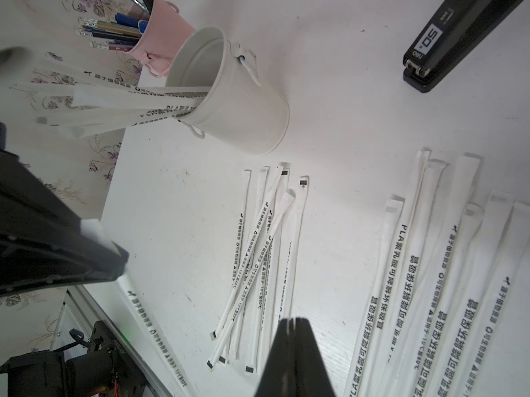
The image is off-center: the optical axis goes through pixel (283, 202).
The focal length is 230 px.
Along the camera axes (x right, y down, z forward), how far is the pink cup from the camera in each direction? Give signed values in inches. (-6.9, -9.1, 12.9)
